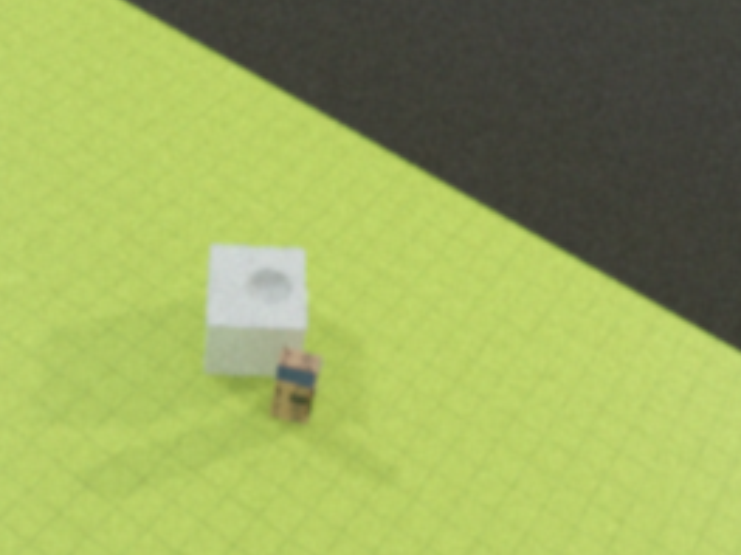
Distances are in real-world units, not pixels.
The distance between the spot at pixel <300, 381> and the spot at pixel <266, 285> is 8.1 cm.
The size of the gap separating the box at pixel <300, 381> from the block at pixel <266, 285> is 2.0 cm.
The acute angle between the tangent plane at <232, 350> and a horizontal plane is 90°.
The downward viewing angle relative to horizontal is 49°.
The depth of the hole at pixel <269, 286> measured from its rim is 0.9 cm.
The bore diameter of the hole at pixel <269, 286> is 3.2 cm.
